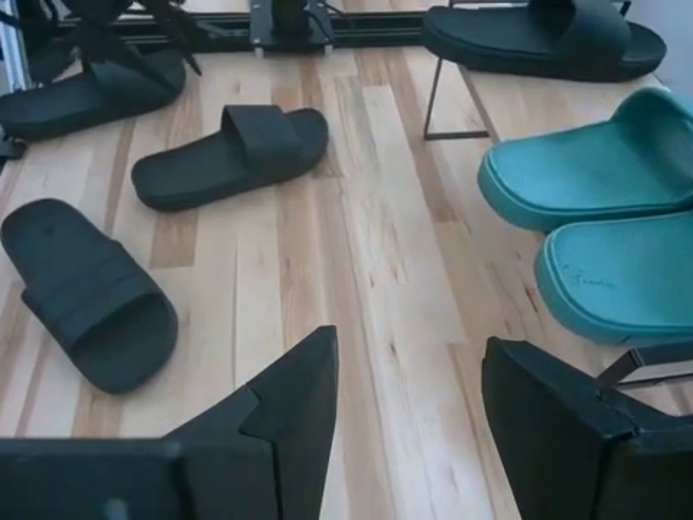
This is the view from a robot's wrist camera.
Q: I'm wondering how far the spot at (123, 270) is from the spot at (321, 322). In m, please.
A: Approximately 0.185 m
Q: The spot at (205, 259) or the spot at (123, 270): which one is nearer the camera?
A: The spot at (123, 270)
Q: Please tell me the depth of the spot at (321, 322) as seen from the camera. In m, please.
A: Approximately 0.458 m
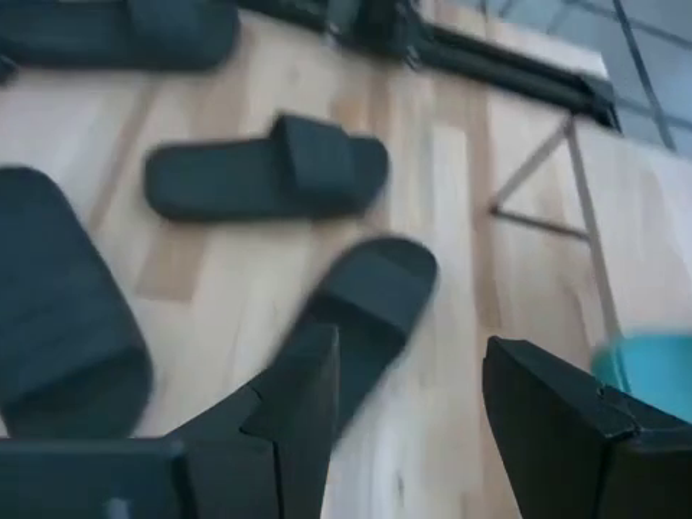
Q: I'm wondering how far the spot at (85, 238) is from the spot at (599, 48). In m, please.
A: Approximately 3.053 m
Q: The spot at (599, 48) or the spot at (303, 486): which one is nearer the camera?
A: The spot at (303, 486)
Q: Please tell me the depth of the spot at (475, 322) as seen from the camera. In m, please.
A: Approximately 0.458 m
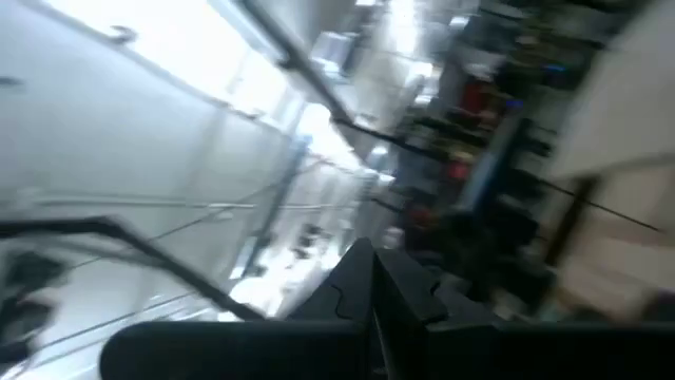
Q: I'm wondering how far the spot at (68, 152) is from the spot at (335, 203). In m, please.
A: Approximately 3.215 m
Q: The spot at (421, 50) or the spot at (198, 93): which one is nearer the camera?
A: The spot at (198, 93)
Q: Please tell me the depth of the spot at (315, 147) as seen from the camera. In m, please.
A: Approximately 4.065 m
